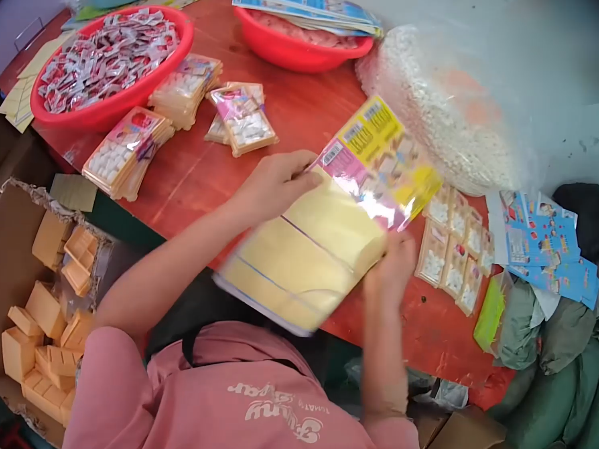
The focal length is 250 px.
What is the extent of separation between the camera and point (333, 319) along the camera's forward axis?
0.382m

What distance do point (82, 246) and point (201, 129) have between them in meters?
0.353

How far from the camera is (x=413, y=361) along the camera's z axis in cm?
40.8

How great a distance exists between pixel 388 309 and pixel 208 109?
1.434ft

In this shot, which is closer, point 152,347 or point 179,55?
point 179,55

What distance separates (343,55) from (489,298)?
2.369 feet

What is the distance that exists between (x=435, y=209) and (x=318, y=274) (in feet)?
1.135

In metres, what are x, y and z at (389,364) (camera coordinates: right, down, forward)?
(0.133, 0.204, 0.299)

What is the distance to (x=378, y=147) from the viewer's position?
12.10 inches

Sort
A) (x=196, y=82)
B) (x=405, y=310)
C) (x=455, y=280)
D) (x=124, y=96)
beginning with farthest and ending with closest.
(x=455, y=280) → (x=405, y=310) → (x=196, y=82) → (x=124, y=96)

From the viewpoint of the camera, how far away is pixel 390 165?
12.52 inches

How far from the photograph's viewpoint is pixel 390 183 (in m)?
0.326

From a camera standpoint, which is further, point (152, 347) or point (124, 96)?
point (152, 347)

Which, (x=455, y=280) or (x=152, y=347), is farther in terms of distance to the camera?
(x=455, y=280)

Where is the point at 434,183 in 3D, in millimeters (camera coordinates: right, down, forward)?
(206, -65, 333)

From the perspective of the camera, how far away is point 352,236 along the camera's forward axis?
337 millimetres

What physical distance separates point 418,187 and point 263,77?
37.8cm

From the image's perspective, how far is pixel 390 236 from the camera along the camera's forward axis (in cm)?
34.7

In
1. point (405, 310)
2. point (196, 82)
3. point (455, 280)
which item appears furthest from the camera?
point (455, 280)

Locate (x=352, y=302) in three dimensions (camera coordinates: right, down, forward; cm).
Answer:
(8.8, 12.7, 38.3)

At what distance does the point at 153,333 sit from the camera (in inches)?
13.48

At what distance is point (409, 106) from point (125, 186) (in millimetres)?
537

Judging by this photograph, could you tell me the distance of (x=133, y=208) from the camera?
12.36 inches
